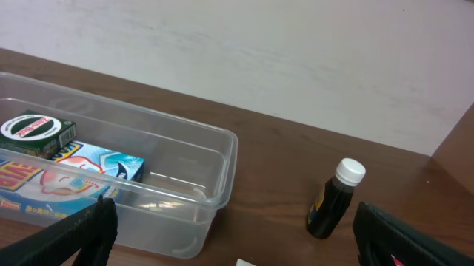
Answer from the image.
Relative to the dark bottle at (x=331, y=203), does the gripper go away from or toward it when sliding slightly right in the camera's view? Toward
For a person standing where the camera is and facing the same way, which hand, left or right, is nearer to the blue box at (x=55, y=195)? Left
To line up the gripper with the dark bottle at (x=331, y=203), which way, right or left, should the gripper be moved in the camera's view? Right
